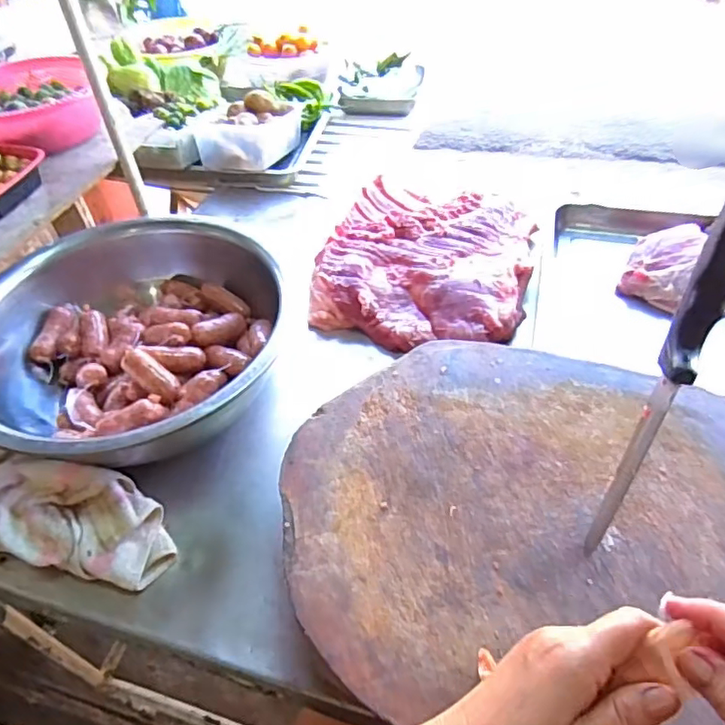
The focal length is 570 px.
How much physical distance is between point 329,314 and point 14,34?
0.97 m

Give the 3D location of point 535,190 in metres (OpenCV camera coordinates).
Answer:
(0.714, -0.707, 2.296)

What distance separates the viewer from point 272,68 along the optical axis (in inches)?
51.82

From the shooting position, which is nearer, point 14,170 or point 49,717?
point 14,170

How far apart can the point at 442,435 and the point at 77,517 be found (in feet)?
1.22

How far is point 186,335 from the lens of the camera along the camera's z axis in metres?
0.69

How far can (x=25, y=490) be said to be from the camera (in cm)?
59.3

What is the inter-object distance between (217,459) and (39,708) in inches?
32.22

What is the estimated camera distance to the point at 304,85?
1262mm

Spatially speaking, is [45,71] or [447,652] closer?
[447,652]

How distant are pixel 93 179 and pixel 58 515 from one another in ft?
1.64

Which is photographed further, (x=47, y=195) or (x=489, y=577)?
(x=47, y=195)

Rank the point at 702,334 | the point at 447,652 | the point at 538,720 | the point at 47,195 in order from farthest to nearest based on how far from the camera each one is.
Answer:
the point at 47,195, the point at 447,652, the point at 702,334, the point at 538,720

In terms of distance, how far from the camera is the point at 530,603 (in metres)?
0.44

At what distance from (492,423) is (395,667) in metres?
0.24

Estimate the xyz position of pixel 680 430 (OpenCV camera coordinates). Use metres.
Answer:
(0.308, 0.066, 0.543)

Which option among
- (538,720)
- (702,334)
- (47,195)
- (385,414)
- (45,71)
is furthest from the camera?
(45,71)

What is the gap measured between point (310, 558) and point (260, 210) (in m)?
0.72

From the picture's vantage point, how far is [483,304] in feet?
2.45

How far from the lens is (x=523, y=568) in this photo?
1.500 feet

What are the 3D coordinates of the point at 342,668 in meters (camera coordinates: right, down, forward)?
(-0.014, 0.218, 0.413)

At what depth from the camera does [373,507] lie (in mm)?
501

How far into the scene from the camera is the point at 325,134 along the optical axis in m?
1.14
